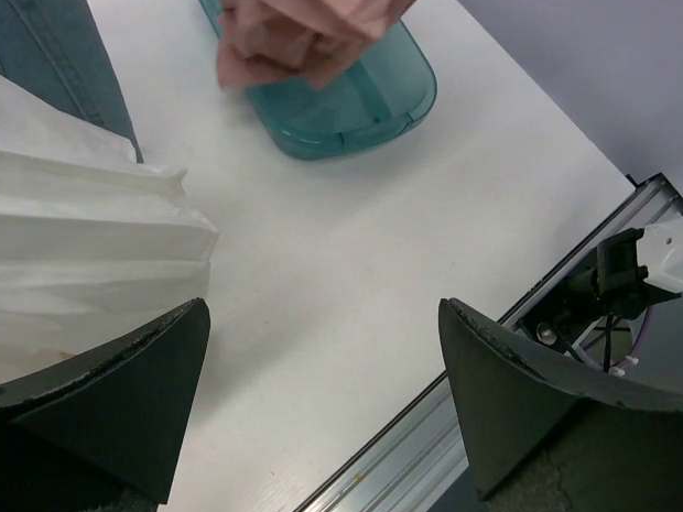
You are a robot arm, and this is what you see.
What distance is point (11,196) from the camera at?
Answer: Approximately 14.9 centimeters.
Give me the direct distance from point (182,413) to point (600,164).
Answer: About 78.9 centimeters, straight-line.
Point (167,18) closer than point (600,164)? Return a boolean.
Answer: True
